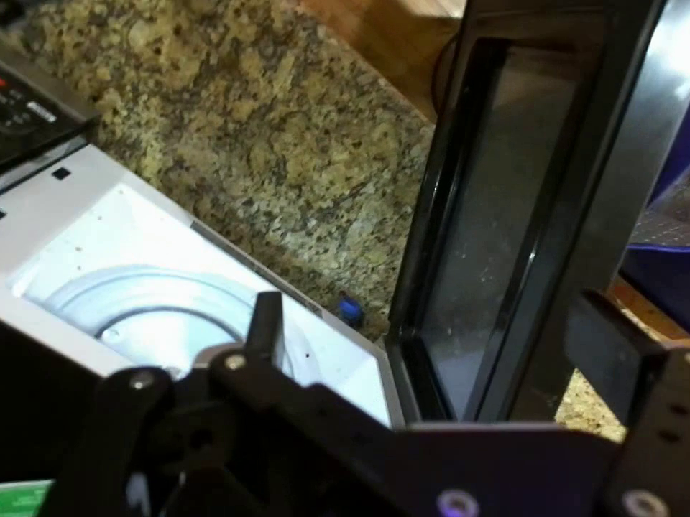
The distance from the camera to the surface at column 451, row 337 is 43 cm.
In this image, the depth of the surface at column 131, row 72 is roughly 47 cm.
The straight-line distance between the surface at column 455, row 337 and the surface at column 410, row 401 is 9 cm.
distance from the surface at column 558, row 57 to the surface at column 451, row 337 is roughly 22 cm
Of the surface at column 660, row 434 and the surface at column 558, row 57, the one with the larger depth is the surface at column 558, row 57.
